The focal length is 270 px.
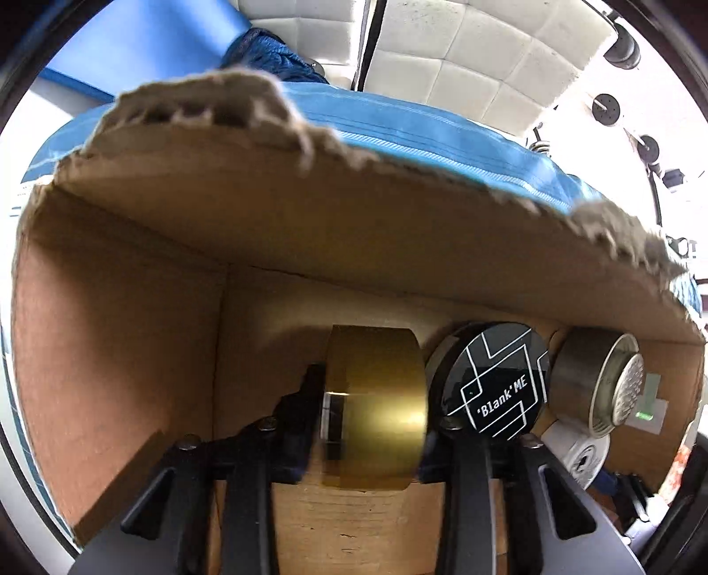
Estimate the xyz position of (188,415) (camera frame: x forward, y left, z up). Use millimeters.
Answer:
(94, 73, -50)

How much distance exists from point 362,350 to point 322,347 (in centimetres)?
4.5

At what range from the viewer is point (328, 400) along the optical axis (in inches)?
2.87

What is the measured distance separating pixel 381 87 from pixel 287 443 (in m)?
0.58

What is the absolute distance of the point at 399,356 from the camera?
0.282ft

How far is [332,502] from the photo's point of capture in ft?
0.43

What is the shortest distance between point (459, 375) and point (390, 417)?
0.181 ft

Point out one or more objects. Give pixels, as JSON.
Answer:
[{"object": "white quilted sofa", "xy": [465, 48]}, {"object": "bright blue mat", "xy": [146, 48]}]

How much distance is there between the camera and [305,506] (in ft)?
0.42

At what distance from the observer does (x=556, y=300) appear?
83 millimetres

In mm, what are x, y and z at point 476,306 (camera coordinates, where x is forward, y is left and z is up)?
(133, -64, -3)

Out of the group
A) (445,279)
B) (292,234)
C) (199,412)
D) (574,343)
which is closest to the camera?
(292,234)

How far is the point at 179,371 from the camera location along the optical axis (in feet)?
0.29

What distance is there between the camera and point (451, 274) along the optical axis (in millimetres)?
75

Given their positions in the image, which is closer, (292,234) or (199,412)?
(292,234)

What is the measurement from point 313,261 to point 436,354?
78mm

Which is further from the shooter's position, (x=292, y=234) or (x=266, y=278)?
(x=266, y=278)

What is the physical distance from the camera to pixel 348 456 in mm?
71
